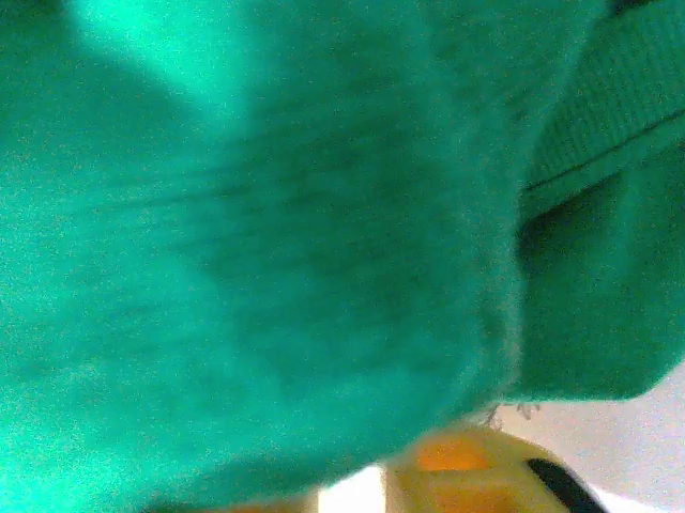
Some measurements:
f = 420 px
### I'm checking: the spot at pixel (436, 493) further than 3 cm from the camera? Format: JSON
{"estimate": true}

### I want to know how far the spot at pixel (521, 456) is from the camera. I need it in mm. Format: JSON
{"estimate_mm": 64}

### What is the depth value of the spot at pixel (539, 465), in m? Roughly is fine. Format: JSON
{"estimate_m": 0.06}

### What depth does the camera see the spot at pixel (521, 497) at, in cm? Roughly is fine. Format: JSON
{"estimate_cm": 6}

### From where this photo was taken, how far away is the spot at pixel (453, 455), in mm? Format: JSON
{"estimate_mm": 73}

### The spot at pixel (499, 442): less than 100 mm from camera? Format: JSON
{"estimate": true}

